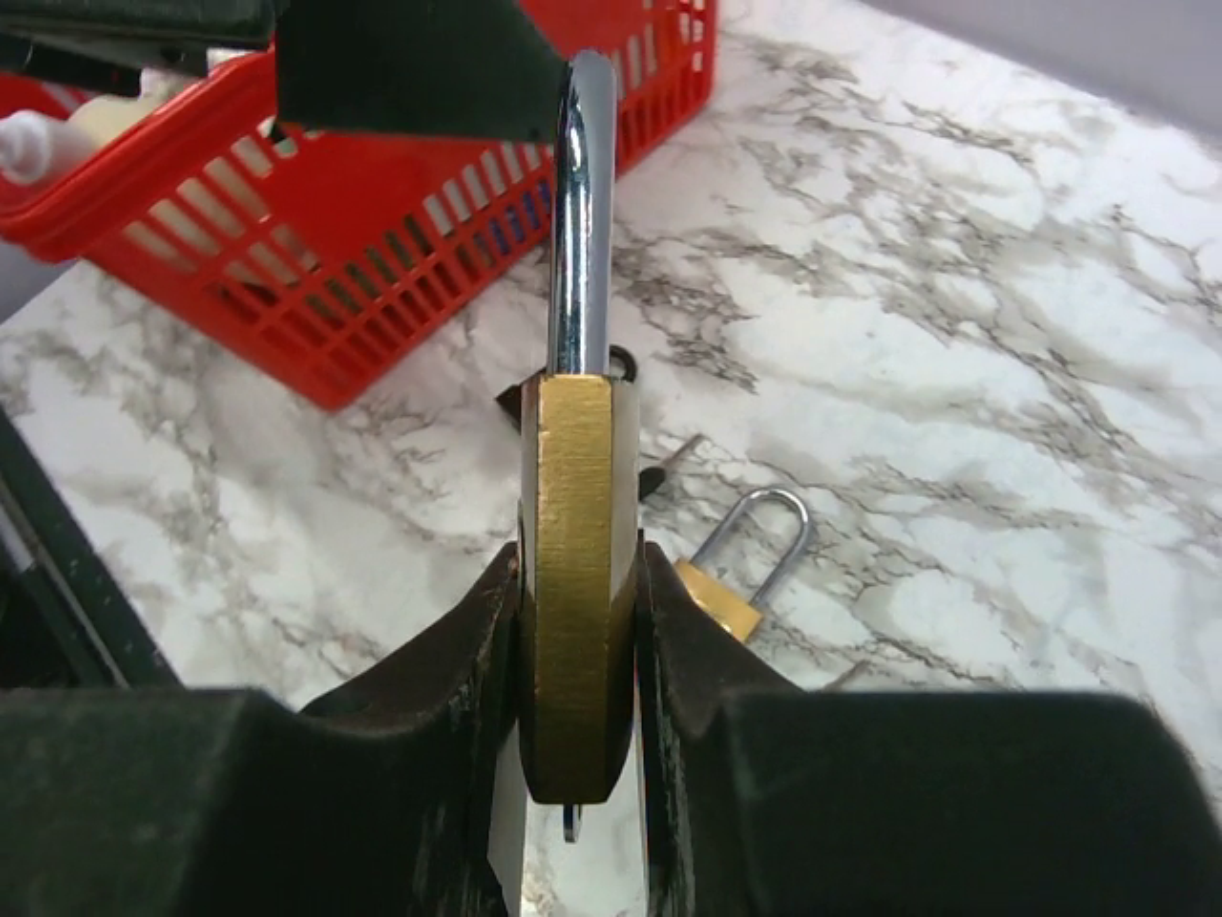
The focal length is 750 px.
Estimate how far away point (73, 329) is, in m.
0.62
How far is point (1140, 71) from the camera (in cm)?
49.5
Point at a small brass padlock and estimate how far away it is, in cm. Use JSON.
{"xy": [739, 616], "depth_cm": 40.2}
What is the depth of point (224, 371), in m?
0.57
